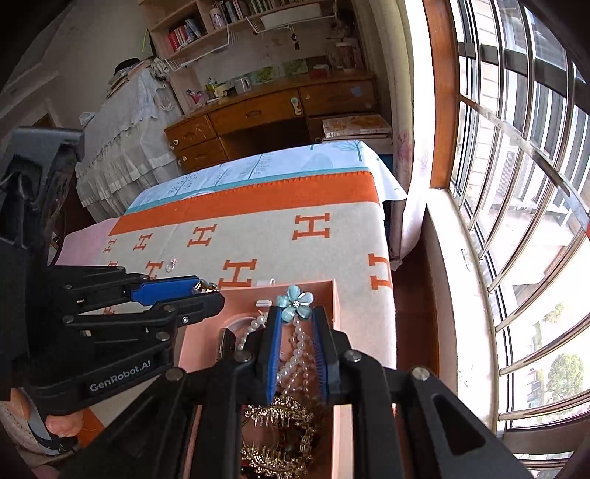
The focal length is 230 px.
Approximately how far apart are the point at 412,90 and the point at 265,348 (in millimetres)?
602

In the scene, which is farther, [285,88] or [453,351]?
[285,88]

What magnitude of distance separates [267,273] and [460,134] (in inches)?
31.40

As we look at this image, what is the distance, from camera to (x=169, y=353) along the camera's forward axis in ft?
0.280

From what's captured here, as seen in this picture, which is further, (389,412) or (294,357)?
(294,357)

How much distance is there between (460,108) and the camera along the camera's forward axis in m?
0.473

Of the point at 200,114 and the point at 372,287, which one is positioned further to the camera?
the point at 200,114

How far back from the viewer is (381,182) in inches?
18.44

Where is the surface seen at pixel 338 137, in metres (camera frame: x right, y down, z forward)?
(0.152, -0.417, 0.720)

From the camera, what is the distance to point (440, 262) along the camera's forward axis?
2.041ft

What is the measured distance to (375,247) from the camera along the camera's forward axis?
238 mm

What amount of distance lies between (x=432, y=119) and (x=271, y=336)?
65.9 cm

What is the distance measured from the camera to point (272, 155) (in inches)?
17.90

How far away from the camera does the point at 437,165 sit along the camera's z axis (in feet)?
2.244

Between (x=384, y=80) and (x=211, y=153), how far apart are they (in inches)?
39.07

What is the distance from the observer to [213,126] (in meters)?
1.021

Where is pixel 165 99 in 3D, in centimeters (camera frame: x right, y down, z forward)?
(-86.9, -103.1, 105.0)

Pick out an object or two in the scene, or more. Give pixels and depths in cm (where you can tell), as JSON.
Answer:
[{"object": "box", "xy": [332, 294]}, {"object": "light blue flower clip", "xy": [296, 303], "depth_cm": 13.2}]
